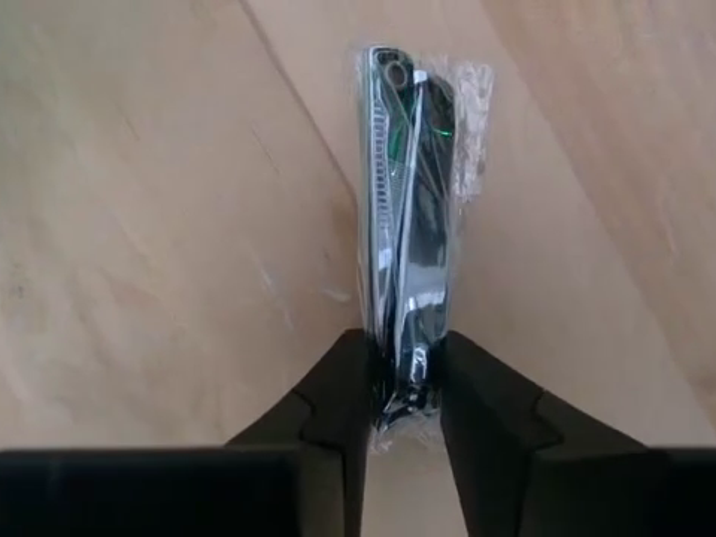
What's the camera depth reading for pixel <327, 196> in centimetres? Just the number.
10.9
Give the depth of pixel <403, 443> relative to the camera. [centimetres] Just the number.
11.0
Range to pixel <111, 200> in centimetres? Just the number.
10.9
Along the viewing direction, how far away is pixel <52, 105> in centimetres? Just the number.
10.9
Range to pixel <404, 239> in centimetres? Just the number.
9.6
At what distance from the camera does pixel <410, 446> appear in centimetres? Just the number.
11.0
